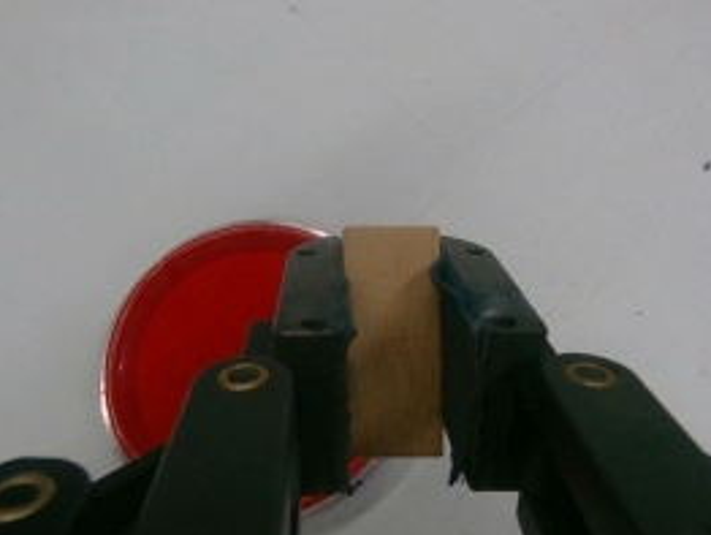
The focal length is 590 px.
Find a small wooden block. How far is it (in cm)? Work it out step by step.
Position in the image: (394, 338)
Edge pixels: (392, 226), (392, 454)
Size in the image = 454 - 226 = 228 px
Real size ≈ 4.0 cm
Distance = focal length × real size / size in the image = 590 × 4.0 / 228 = 10.4 cm
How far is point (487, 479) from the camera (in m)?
0.088
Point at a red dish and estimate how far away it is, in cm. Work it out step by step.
Position in the image: (188, 338)
Edge pixels: (103, 416), (270, 223)
Size in the image = √((270 - 103)² + (416 - 223)²) = 255 px
Real size ≈ 6.5 cm
Distance = focal length × real size / size in the image = 590 × 6.5 / 255 = 15.0 cm
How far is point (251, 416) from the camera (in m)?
0.070
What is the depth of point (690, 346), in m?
0.160
